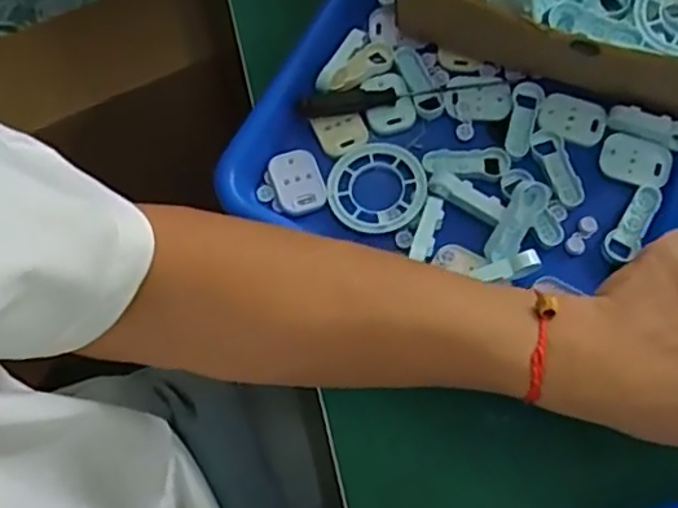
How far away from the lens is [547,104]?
43.3 cm

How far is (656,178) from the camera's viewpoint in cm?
41.7

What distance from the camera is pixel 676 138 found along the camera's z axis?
0.41 meters

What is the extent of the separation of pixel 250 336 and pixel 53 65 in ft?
1.66

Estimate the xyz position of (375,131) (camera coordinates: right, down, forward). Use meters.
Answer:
(0.023, -0.075, 0.439)

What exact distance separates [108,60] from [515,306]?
1.740ft

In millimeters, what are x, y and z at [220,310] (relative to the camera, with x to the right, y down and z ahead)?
(-48, 23, 291)

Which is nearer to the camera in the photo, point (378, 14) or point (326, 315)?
point (326, 315)

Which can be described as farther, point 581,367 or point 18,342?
point 581,367

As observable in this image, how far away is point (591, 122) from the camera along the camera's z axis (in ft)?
1.41

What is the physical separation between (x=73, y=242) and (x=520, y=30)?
268mm

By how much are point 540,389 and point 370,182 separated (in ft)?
0.58

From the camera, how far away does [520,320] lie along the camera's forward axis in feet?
0.98

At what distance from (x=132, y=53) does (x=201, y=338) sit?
1.550ft

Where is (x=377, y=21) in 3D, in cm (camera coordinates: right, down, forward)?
(2.5, -14.9, 46.2)

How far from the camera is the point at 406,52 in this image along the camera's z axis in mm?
451

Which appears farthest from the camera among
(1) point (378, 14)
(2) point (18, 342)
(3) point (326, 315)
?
(1) point (378, 14)

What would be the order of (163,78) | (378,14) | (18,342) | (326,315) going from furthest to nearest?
(163,78), (378,14), (326,315), (18,342)

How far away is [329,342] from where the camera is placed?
293 millimetres

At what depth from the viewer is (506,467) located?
0.39m

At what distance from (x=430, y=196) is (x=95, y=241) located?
214 mm

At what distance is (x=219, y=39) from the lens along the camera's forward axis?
671 mm

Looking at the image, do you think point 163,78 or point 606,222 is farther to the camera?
point 163,78
